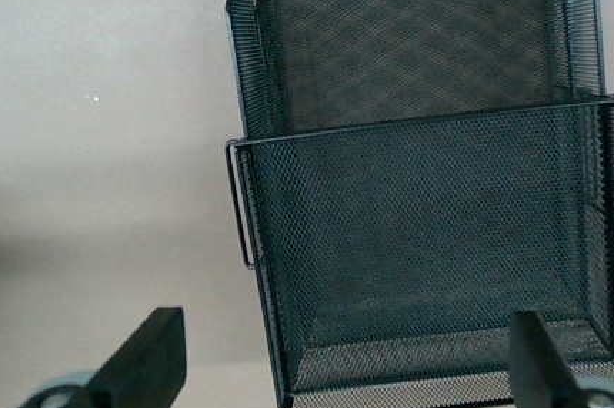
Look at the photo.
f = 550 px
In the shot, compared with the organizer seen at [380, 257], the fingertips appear lower.
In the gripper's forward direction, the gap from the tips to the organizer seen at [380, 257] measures 12.7 in.
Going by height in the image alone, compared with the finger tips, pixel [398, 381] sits lower.
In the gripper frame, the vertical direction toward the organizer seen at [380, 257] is down.
